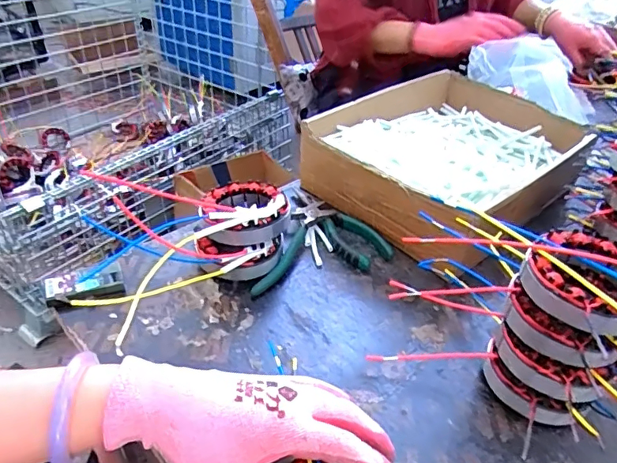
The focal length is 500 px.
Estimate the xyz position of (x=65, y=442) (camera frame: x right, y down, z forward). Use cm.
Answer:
(-13.7, 11.8, 28.3)

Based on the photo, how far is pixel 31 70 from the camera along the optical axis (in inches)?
72.99

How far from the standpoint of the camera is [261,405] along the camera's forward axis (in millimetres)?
296

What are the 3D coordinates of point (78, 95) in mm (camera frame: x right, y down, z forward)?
(-830, -492, 1820)

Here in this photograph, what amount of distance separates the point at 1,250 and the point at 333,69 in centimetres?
81.6

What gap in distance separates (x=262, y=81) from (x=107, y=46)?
603 millimetres

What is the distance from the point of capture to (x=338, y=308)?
47.7cm

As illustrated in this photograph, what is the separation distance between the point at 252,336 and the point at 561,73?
0.52 metres

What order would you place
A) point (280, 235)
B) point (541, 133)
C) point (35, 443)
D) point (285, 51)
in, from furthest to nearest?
point (285, 51) > point (541, 133) > point (280, 235) > point (35, 443)

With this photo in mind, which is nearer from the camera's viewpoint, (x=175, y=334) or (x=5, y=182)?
(x=175, y=334)

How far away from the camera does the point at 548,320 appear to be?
35.1cm

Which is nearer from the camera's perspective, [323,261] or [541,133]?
[323,261]

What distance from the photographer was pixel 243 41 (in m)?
1.36

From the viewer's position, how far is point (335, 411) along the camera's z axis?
0.32m

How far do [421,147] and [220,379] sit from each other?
16.08 inches

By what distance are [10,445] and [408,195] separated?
0.37 m

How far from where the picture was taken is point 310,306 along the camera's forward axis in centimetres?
47.6

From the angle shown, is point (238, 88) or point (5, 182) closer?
point (5, 182)

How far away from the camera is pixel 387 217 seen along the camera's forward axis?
21.12 inches

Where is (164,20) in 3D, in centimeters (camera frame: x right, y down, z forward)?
(-45.8, -67.4, 160.2)

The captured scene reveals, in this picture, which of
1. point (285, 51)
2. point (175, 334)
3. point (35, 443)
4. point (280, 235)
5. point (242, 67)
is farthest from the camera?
point (242, 67)

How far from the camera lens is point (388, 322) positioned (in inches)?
18.30

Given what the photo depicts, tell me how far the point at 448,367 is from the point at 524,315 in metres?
0.10
